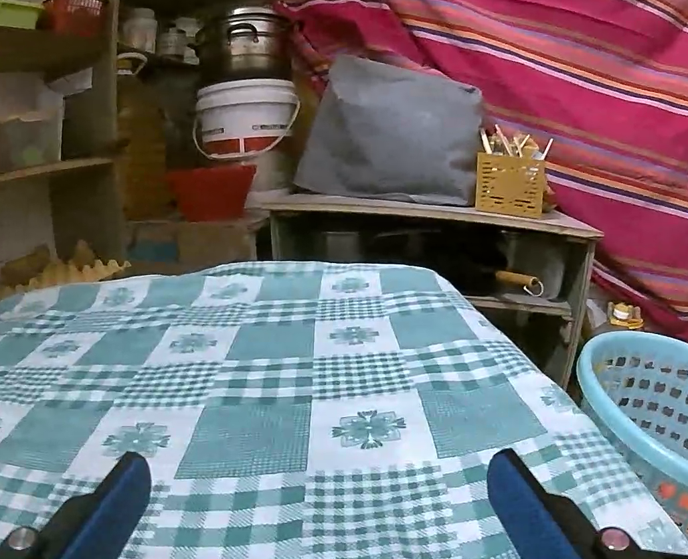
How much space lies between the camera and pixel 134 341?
38.5 cm

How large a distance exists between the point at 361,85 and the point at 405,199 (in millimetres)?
304

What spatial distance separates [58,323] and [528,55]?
1.286 metres

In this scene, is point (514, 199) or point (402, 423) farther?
point (514, 199)

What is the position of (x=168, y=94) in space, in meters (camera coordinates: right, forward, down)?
(-0.520, 1.097, -0.587)

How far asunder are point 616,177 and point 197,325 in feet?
3.950

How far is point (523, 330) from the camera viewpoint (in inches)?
43.47

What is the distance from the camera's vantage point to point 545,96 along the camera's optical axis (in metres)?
1.010

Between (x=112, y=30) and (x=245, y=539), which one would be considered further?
(x=112, y=30)

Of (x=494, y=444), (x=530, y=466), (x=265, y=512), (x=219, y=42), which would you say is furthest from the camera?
(x=219, y=42)

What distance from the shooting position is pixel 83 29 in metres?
0.653

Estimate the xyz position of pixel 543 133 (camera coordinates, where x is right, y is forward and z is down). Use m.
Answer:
(0.573, 1.041, -0.434)

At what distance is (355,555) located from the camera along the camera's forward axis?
15.9 centimetres

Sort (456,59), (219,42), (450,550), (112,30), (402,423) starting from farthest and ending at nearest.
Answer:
(456,59)
(219,42)
(112,30)
(402,423)
(450,550)

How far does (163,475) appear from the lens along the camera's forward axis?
208mm

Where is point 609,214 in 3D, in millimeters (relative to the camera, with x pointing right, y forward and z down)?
(805, 1057, -221)

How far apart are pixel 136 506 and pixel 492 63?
1.260 m

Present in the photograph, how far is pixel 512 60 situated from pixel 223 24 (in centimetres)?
81.2

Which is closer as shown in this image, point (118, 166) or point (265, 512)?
point (265, 512)

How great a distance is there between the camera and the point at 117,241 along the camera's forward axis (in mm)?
878

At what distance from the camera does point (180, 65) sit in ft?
3.682

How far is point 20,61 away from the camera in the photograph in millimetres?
632

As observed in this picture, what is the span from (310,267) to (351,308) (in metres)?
0.136
